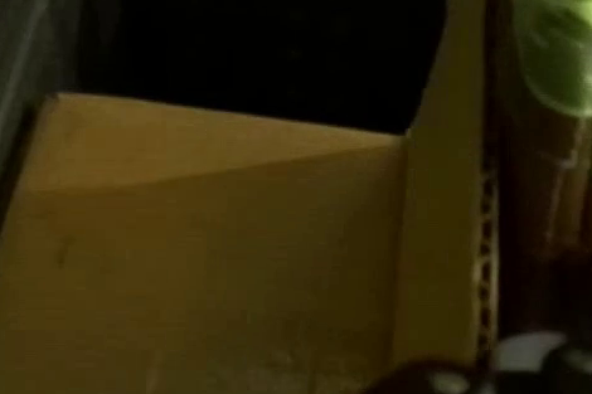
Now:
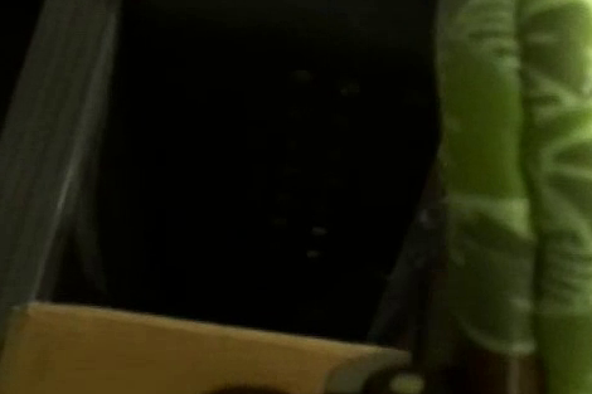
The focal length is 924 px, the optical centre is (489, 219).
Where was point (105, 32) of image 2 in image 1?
out of view
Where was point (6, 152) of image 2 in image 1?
out of view
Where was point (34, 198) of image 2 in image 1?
out of view
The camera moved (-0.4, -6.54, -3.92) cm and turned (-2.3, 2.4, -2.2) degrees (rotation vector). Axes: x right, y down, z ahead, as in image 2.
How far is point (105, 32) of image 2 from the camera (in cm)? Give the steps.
Match in image 1: out of view, so can't triangulate
Depth by eye ≈ 33.7 cm
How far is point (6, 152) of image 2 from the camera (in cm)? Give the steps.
Match in image 1: out of view, so can't triangulate
Depth by eye ≈ 30.9 cm
